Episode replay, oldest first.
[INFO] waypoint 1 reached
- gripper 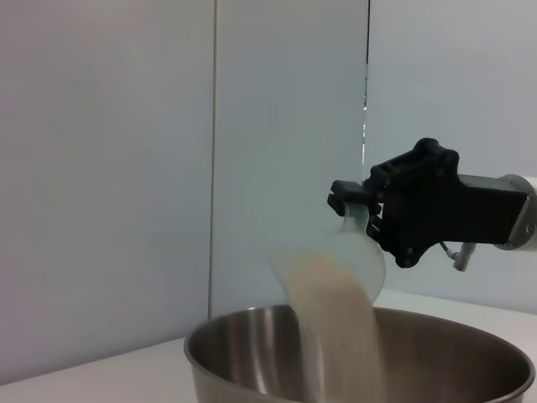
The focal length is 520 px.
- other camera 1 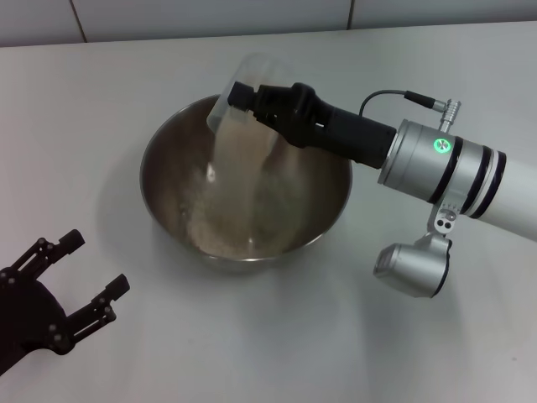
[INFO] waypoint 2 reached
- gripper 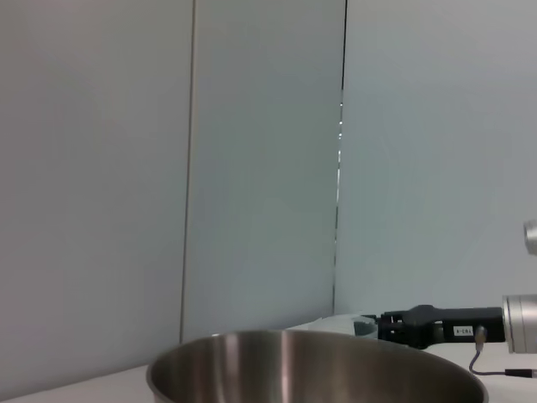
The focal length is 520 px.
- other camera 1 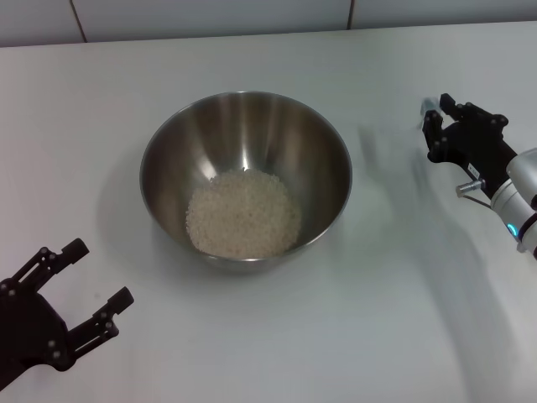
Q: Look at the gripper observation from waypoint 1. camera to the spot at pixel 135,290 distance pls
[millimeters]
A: 592
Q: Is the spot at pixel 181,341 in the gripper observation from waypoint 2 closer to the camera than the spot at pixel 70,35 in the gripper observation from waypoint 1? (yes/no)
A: no
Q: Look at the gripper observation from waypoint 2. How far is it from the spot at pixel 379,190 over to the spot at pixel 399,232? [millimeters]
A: 84
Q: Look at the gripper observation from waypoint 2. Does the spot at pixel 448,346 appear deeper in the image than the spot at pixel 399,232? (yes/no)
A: no
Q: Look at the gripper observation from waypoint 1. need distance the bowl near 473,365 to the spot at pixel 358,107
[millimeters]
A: 649
